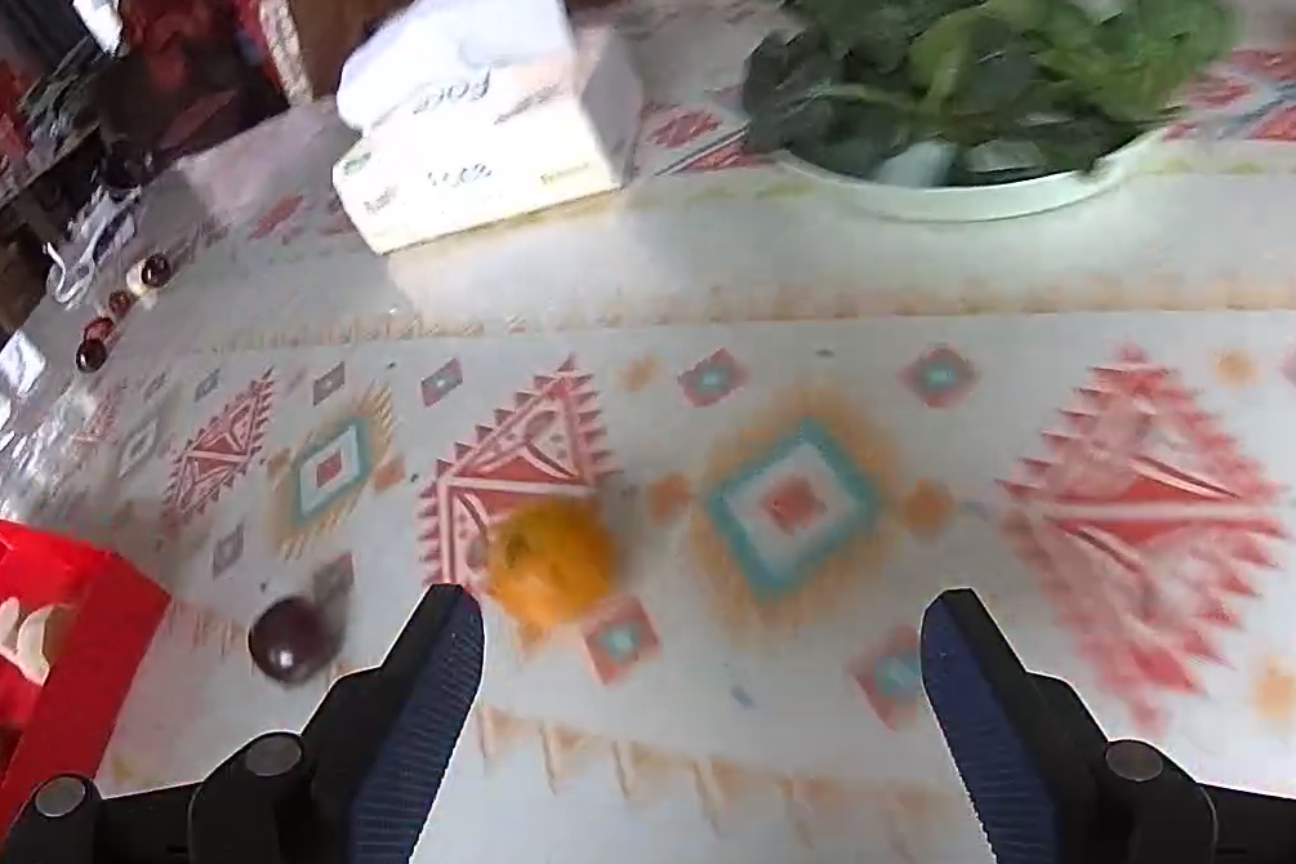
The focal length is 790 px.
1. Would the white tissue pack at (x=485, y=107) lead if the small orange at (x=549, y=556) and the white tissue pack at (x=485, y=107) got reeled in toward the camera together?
No.
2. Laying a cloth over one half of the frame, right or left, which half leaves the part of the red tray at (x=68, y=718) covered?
Left.
